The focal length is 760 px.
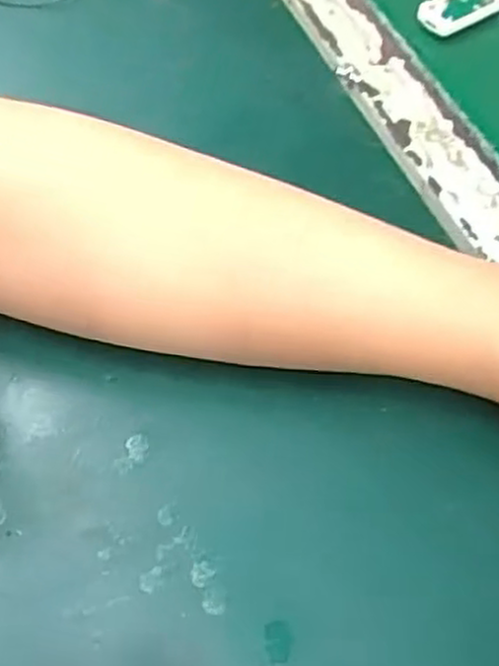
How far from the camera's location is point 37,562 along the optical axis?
265 millimetres

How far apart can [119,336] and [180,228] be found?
5.1cm

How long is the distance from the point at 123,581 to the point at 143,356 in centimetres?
8.7

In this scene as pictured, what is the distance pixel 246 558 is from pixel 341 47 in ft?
0.98

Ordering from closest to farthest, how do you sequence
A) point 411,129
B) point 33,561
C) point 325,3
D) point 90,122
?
point 33,561 < point 90,122 < point 411,129 < point 325,3

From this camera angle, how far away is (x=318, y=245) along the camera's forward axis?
29.0cm

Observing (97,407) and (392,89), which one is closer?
(97,407)

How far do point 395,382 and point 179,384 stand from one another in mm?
86

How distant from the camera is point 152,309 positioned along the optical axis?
294mm

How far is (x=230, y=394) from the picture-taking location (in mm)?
306

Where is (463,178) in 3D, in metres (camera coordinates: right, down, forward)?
(0.108, -0.079, 0.396)

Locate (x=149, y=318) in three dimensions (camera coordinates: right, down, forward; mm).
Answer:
(-39, -6, 297)

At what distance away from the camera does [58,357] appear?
0.989 feet

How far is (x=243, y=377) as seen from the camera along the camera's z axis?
309mm

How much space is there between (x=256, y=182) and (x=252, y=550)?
140mm

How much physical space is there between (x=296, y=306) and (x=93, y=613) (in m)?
0.13

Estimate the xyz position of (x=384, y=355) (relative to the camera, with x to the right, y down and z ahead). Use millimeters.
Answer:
(51, 9, 298)

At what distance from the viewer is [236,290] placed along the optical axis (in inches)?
11.47

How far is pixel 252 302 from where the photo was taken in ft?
0.96

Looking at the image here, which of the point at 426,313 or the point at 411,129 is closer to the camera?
the point at 426,313

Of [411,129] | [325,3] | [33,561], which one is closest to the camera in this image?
[33,561]

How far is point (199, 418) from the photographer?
29.8cm

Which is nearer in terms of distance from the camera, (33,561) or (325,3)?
(33,561)
